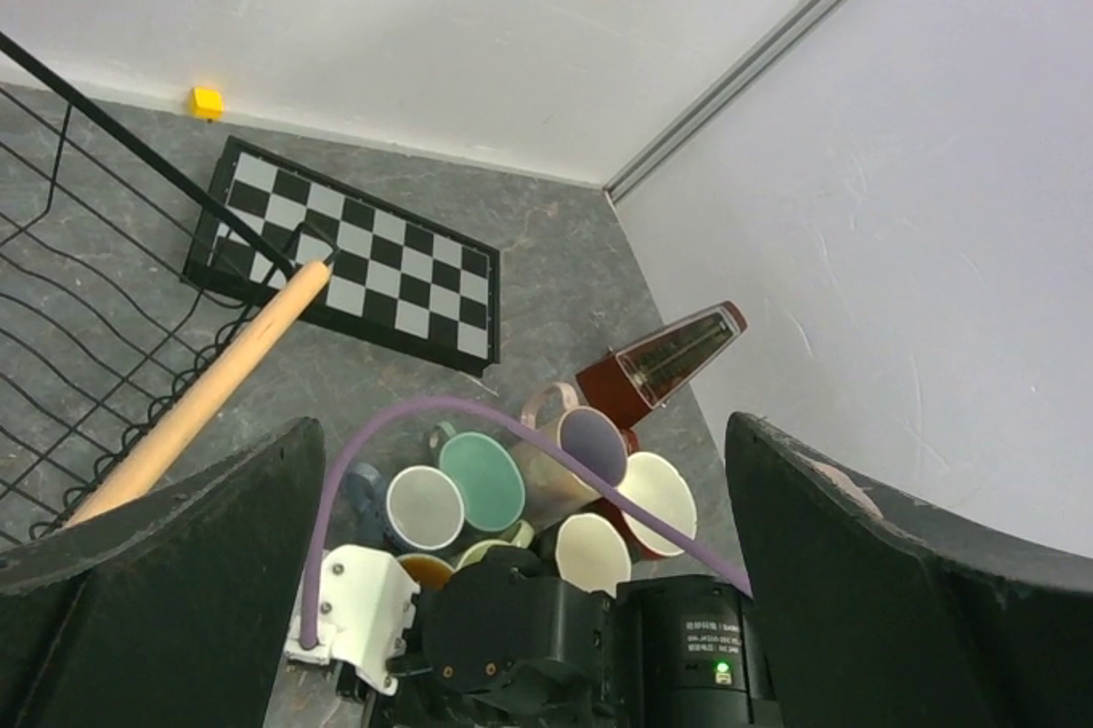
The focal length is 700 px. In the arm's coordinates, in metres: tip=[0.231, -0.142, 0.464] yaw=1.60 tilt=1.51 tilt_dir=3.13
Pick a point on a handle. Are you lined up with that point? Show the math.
Handle: at (172, 435)
Spot straight below the gripper: (136, 700)
Error right in the picture ≈ -0.044 m (measured parallel to the ground, though from here the point appears right of the landing spot)
Error up in the picture ≈ 0.098 m
Picture right, in the arm's axes = (cos(yaw), sin(yaw)) = (cos(1.60), sin(1.60)) = (-0.029, 1.000)
Picture up, in the arm's axes = (-sin(yaw), cos(yaw)) = (-1.000, -0.029)
Move = error right * picture right + error up * picture up = -0.044 * (-0.029, 1.000) + 0.098 * (-1.000, -0.029) = (-0.097, -0.047) m
Goal = tip + move = (0.231, -0.142) + (-0.097, -0.047) = (0.134, -0.189) m
Length of the move = sqrt((-0.097)^2 + (-0.047)^2) = 0.108 m
Lined up (within 0.02 m)? 0.108 >= 0.02, so no
